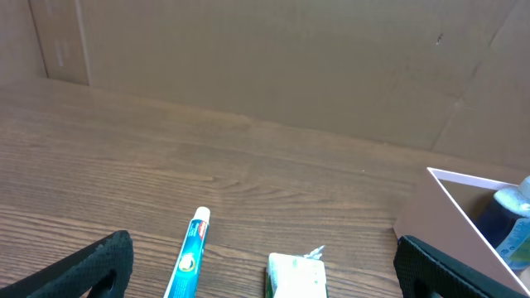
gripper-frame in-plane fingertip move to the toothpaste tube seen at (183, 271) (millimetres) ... left: 75, then down: 137
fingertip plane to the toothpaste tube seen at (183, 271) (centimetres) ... 10.1
